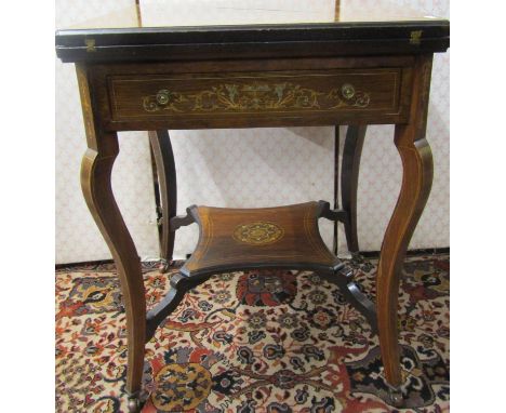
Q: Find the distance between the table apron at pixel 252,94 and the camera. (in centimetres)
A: The camera is 107.1 centimeters from the table apron at pixel 252,94.
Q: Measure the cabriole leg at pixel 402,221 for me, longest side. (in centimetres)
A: 57.4 centimeters end to end.
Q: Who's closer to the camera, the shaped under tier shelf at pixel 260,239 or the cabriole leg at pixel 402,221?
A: It's the cabriole leg.
